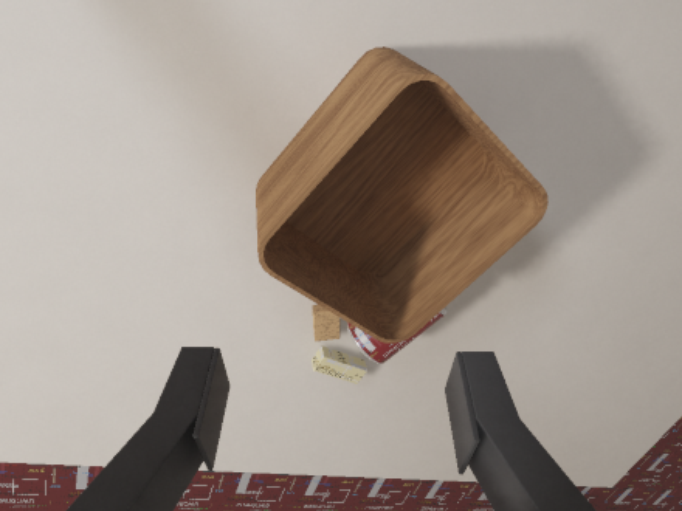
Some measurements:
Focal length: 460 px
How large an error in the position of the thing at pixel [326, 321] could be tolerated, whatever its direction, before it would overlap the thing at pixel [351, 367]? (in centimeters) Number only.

2.2

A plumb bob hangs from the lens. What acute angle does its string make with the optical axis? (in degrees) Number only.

33

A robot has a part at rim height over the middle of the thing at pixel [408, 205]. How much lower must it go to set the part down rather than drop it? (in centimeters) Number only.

12.7

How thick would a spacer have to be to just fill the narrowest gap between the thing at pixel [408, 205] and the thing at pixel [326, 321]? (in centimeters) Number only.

5.2

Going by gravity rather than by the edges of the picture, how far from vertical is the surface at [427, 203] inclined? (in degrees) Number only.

90

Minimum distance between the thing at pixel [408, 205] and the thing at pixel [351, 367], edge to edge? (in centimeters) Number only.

12.7

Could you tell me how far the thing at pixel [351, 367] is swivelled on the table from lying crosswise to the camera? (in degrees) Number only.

32

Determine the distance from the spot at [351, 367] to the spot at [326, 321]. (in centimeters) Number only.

8.9

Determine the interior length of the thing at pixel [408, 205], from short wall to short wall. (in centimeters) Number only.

20.6

